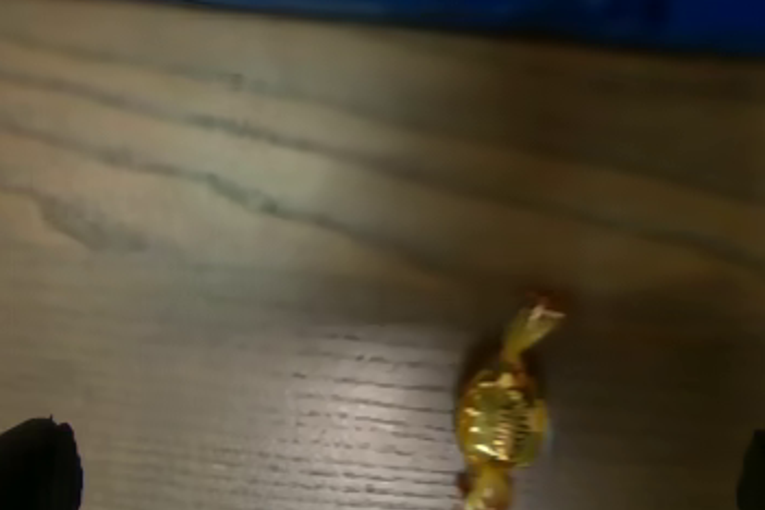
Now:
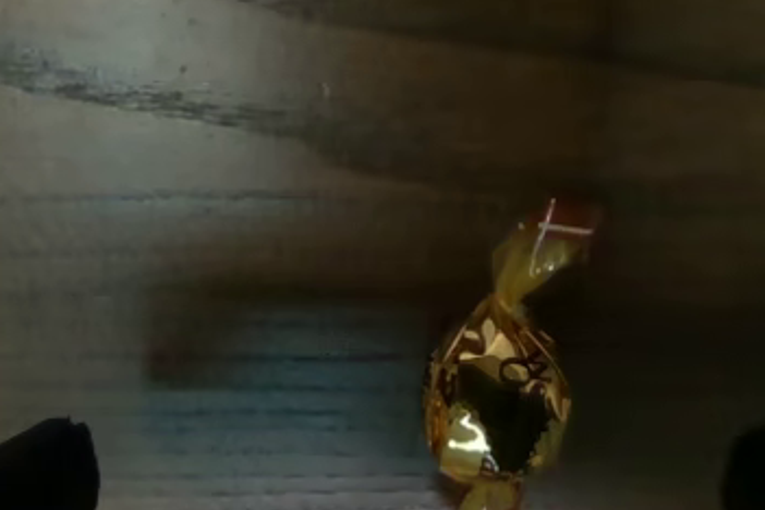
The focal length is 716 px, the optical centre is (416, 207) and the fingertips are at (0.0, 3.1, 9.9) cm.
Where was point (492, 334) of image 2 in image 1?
[502, 374]
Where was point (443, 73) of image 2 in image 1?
[480, 217]
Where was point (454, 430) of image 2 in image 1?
[472, 432]
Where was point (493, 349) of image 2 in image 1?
[502, 381]
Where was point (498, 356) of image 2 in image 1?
[504, 385]
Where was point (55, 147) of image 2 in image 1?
[252, 240]
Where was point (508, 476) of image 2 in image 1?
[504, 462]
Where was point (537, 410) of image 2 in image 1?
[522, 422]
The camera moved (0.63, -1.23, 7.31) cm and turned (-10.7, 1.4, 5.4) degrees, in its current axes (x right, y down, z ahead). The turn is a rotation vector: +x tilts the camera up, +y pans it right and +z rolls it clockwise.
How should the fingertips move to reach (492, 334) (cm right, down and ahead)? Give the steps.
In image 1: (502, 374)
Lens distortion: small
With the camera's turn undone = (502, 374) rotated by (10.7, -1.4, -5.4) degrees = (491, 230)
Shift in y = 230 - 334 = -104 px
Pixels from centre = 230 - 207 = 23 px
Depth = (focal length * move down - pixels from centre * move ahead) / shift = (716 * (-1.23) - 23 * 7.31) / (-104) = (-880.68 - 168.13) / (-104) = -1048.81 / (-104) = 10.1 cm
Right of the camera = (x - centre x) * depth / focal length = (492 - 416) * 10.1 / 716 = 1.1 cm
Down from the camera = (y - centre y) * depth / focal length = (334 - 207) * 10.1 / 716 = 1.8 cm
From the fingertips = (right, down, depth) - fingertips = (1.1, 1.8, 10.1) - (0.0, 3.1, 9.9) = (1.1, -1.3, 0.2) cm
If I closed now, would that point be between the fingertips? maybe
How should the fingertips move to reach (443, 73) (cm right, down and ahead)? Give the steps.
In image 1: (480, 217)
Lens distortion: small
With the camera's turn undone = (480, 217) rotated by (10.7, -1.4, -5.4) degrees = (458, 77)
Shift in x = 458 - 443 = 15 px
Pixels from centre = 458 - 416 = 42 px
Depth = (focal length * move right - pixels from centre * move ahead) / shift = (716 * 0.63 - 42 * 7.31) / 15 = (451.08 - 307.02) / 15 = 144.06 / 15 = 9.6 cm
Right of the camera = (x - centre x) * depth / focal length = (443 - 416) * 9.6 / 716 = 0.4 cm
Down from the camera = (y - centre y) * depth / focal length = (73 - 207) * 9.6 / 716 = -1.8 cm
From the fingertips = (right, down, depth) - fingertips = (0.4, -1.8, 9.6) - (0.0, 3.1, 9.9) = (0.4, -4.9, -0.3) cm
If I closed now, would that point be between the fingertips? no
